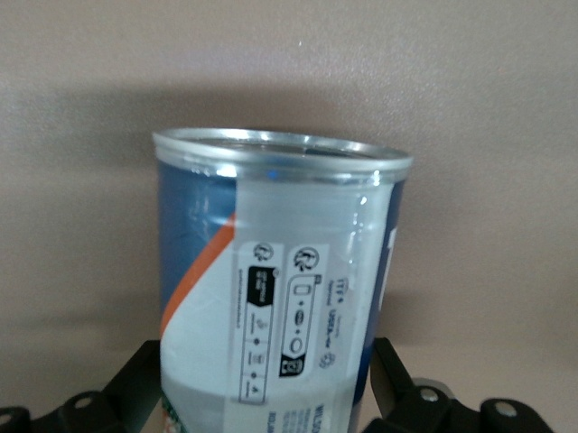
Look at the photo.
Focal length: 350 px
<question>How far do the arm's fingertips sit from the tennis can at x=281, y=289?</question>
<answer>0.082 m</answer>
